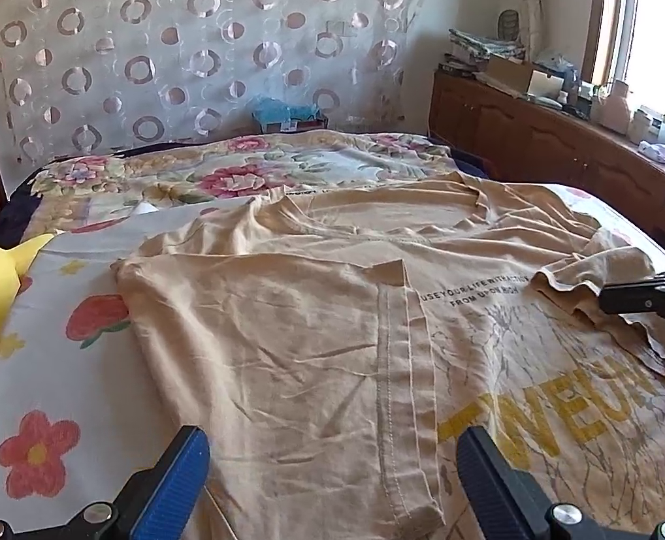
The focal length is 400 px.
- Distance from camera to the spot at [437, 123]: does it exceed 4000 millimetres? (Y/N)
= N.
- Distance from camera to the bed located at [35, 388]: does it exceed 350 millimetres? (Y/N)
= N.
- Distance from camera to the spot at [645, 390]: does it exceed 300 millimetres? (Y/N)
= N.
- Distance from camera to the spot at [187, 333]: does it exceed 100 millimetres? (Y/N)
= Y.
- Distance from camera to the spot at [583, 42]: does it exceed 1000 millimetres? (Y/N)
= Y.
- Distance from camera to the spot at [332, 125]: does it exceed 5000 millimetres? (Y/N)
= N.
